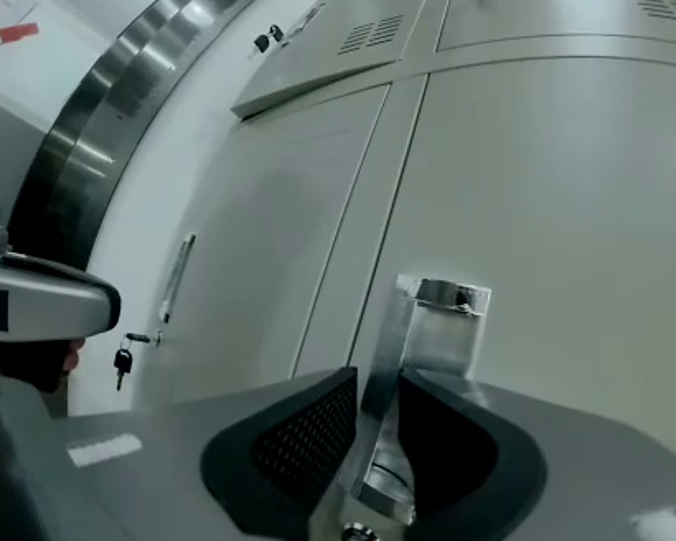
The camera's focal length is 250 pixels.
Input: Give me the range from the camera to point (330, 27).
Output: 10.2 inches
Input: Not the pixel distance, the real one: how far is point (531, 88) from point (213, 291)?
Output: 10.9 inches
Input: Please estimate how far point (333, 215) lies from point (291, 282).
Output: 2.0 inches
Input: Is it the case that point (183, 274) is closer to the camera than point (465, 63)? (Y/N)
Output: N
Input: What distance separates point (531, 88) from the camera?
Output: 3.7 inches
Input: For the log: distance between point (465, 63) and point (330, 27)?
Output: 10.1 inches
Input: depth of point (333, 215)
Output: 6.0 inches
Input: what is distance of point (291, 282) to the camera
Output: 6.2 inches
